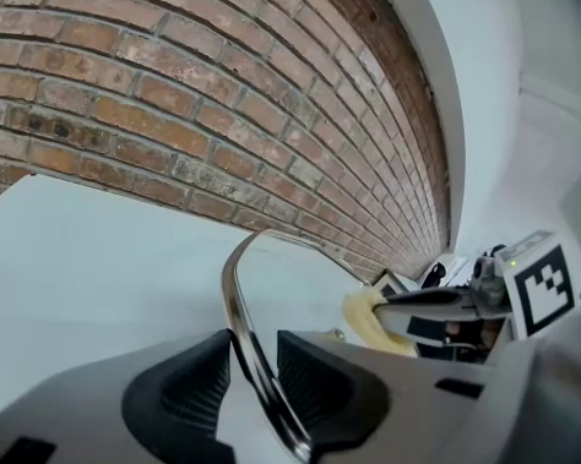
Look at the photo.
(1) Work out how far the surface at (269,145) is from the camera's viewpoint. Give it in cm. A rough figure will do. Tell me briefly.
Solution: Its depth is about 40 centimetres.
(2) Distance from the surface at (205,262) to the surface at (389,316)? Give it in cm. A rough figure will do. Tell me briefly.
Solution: Best guess: 22 centimetres.
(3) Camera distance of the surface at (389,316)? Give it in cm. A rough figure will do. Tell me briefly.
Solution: Around 17 centimetres.
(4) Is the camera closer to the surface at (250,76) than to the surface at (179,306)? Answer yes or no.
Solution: No.
